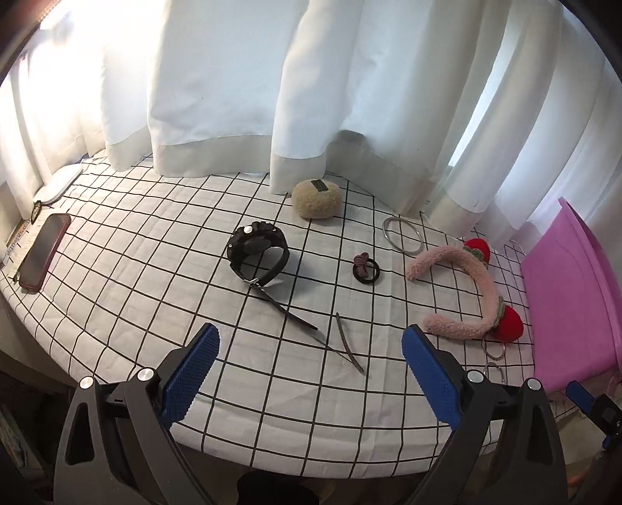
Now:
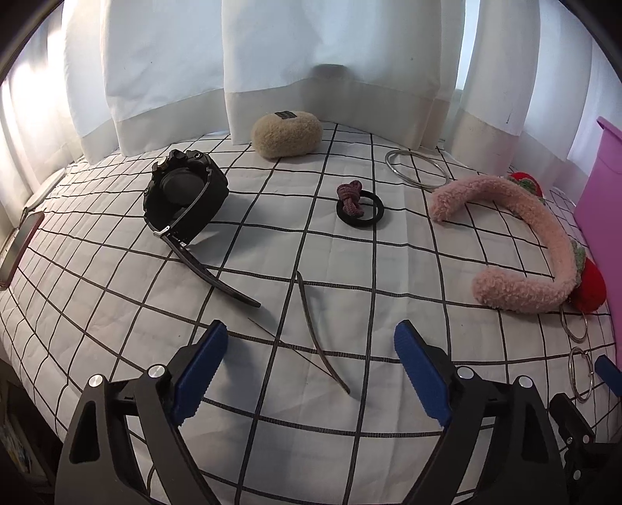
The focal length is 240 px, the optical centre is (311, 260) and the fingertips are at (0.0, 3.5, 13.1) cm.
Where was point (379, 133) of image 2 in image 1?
[379, 196]
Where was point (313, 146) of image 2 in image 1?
[335, 212]
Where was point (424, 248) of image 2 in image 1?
[399, 298]
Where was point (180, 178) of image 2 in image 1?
[258, 241]
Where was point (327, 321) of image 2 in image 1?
[350, 337]
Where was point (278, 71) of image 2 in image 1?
[318, 145]
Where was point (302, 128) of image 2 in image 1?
[332, 201]
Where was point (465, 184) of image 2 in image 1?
[432, 255]
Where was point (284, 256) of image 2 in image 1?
[324, 300]
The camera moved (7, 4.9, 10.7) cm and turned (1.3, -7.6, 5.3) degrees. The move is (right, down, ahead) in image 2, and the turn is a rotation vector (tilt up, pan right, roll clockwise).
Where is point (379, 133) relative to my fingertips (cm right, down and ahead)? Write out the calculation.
Match in image 1: (379, 196)
Lens distortion: too large to triangulate
Depth ≈ 25.9 cm
Right of the camera ≈ 8.5 cm
Down from the camera ≈ -15.8 cm
Offset = (right, down, depth) − fingertips = (8.5, -15.8, 25.9) − (0.0, 3.5, 13.1) = (8.5, -19.3, 12.8) cm
Is that point where the fingertips would close? no
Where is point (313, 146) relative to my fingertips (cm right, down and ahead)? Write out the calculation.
Match in image 1: (335, 212)
Lens distortion: too large to triangulate
Depth ≈ 22.1 cm
Right of the camera ≈ 0.3 cm
Down from the camera ≈ -11.4 cm
Offset = (right, down, depth) − fingertips = (0.3, -11.4, 22.1) − (0.0, 3.5, 13.1) = (0.3, -14.9, 9.0) cm
Is that point where the fingertips would close? no
